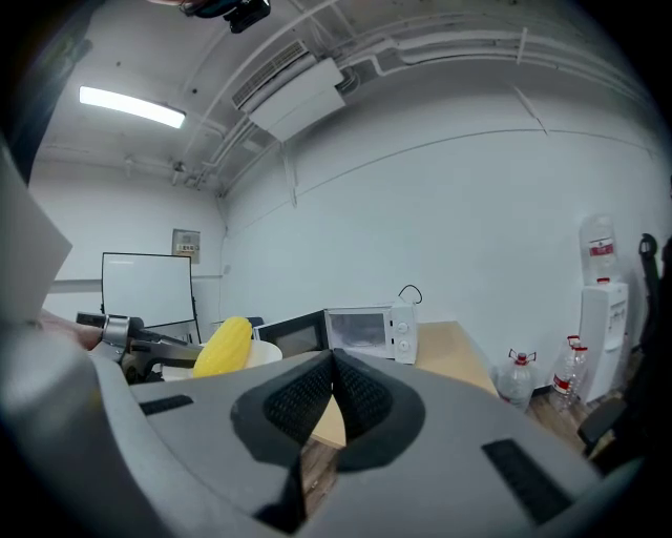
- the point at (233, 293) distance from lens (m): 2.09
- the point at (331, 213)/the point at (213, 173) closer to camera: point at (331, 213)
- the point at (331, 213)–the point at (213, 173) distance (m): 2.06
- the point at (385, 202) distance to camera (m): 1.09
- the point at (412, 295) z distance from camera (m): 1.00
- additional distance the point at (348, 254) beyond the point at (434, 214) (m): 0.30
- the point at (434, 214) / the point at (233, 293) distance (m): 2.57
- the point at (348, 254) to the point at (412, 295) dist (m): 0.56
